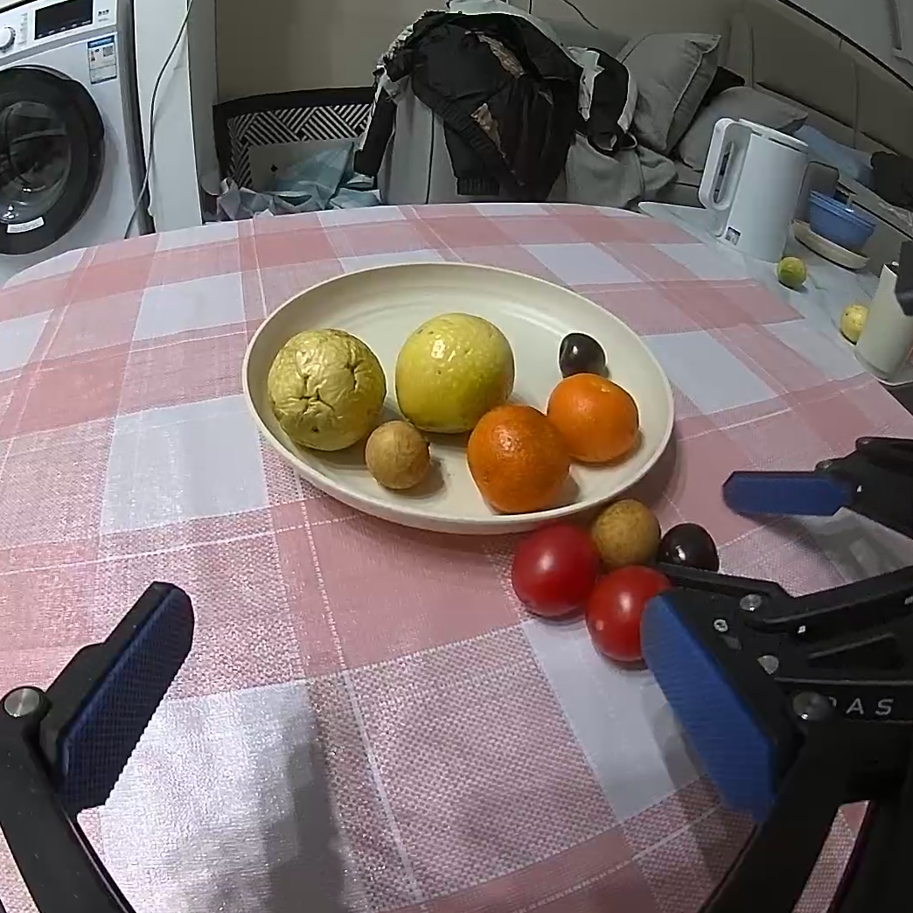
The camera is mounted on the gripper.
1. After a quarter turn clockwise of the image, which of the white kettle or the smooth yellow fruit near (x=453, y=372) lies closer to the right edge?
the white kettle
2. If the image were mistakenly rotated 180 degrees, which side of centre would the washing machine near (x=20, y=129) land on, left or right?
right
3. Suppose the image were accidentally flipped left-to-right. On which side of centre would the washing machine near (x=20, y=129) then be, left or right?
right
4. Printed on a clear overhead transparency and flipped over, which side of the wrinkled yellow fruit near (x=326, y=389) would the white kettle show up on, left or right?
left
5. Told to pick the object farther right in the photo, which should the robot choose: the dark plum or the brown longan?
the dark plum
